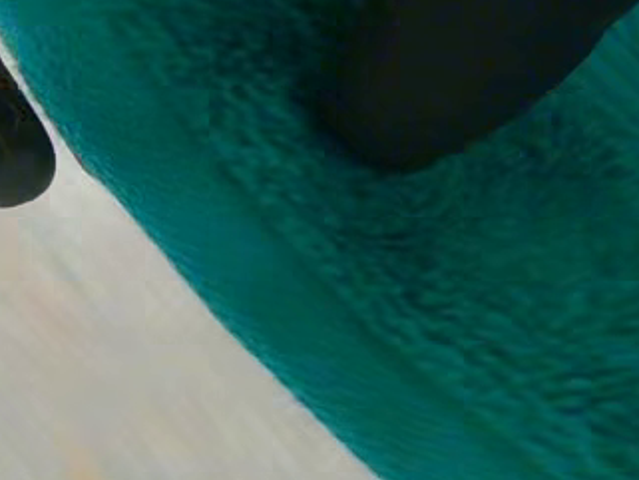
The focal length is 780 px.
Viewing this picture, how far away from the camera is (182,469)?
0.55 meters

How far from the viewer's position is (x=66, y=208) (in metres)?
0.63

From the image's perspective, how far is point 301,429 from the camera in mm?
555

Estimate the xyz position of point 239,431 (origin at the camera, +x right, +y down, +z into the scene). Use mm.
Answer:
(-57, 134, 556)

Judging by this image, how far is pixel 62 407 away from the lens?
569 millimetres

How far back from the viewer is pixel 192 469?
0.55 meters

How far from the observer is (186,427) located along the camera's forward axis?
55.9 cm

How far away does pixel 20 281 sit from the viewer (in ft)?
1.99

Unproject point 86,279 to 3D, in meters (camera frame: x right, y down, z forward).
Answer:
(-0.184, 0.032, 0.603)

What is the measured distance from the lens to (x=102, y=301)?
596 mm

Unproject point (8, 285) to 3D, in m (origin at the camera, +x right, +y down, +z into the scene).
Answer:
(-0.249, 0.038, 0.605)

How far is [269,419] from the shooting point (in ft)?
1.83
